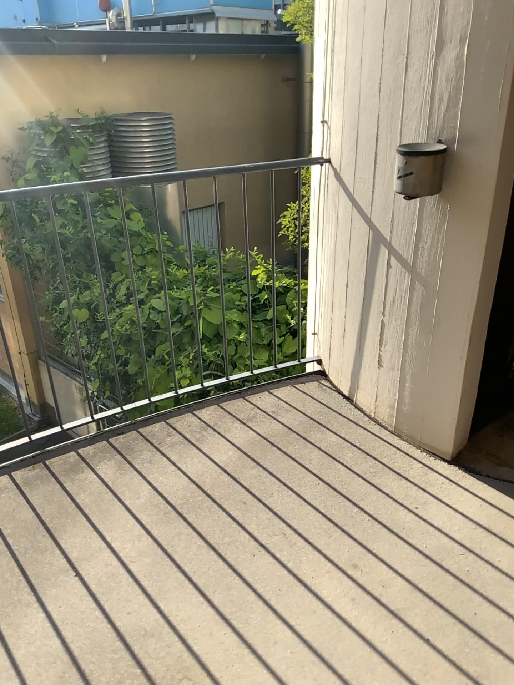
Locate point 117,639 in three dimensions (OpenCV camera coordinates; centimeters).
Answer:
(-38, 81, 155)

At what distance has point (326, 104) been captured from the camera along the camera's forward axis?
7.69 feet

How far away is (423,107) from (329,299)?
3.11 ft

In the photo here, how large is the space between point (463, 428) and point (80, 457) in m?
1.50

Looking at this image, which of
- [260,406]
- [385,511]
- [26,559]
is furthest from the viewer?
[260,406]

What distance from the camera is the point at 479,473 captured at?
2150 millimetres

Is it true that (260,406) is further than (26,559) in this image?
Yes

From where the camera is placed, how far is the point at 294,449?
2.29 metres

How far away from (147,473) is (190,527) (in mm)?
337

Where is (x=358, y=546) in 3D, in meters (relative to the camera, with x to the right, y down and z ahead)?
(0.33, 0.67, 1.84)

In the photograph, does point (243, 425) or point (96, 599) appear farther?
point (243, 425)

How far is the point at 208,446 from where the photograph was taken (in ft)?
7.60

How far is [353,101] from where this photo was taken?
7.05 feet

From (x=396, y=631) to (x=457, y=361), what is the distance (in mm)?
926

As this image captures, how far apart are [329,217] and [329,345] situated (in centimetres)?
59

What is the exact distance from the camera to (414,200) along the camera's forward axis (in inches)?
78.3

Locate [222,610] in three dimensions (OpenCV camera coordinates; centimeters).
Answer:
(-10, 77, 163)

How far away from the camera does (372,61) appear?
2.01 m

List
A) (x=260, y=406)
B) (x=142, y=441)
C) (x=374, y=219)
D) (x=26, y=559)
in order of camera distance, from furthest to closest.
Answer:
(x=260, y=406), (x=142, y=441), (x=374, y=219), (x=26, y=559)

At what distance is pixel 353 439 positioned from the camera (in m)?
2.34

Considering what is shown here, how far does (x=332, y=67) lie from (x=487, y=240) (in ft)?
3.17

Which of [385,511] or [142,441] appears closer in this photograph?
[385,511]

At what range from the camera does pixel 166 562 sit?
179 centimetres
